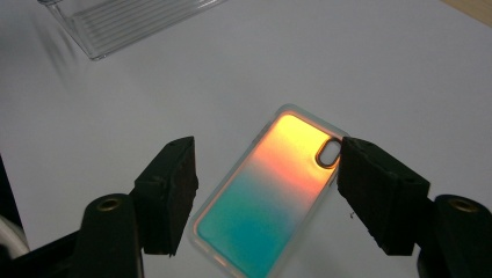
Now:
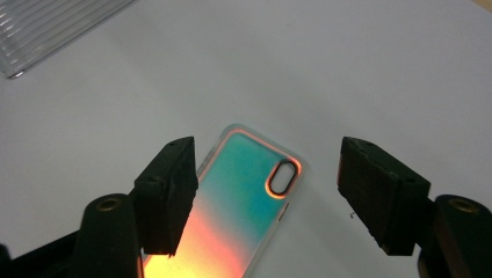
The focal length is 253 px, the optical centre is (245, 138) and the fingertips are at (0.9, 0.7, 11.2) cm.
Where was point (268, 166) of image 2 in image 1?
[316, 143]
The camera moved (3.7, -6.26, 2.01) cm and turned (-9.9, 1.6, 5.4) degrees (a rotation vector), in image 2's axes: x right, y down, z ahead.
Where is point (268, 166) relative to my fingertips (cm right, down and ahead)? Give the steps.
In image 1: (316, 143)
Lens distortion: small
Corrected for the turn = (316, 143) rotated by (9.9, -1.6, -5.4) degrees = (307, 93)
Parallax in y = 93 - 166 = -73 px
Pixels from centre = 93 - 138 = -45 px
Depth = (focal length · move down - pixels from centre · move ahead) / parallax = (253 · (-6.26) - (-45) · 2.01) / (-73) = (-1583.78 - (-90.45)) / (-73) = -1493.33 / (-73) = 20.5 cm
Right of the camera = (x - centre x) · depth / focal length = (268 - 245) · 20.5 / 253 = 1.9 cm
Down from the camera = (y - centre y) · depth / focal length = (166 - 138) · 20.5 / 253 = 2.3 cm
From the fingertips = (right, down, depth) - fingertips = (1.9, 2.3, 20.5) - (0.9, 0.7, 11.2) = (1.0, 1.6, 9.3) cm
Is that point where the fingertips would close? no
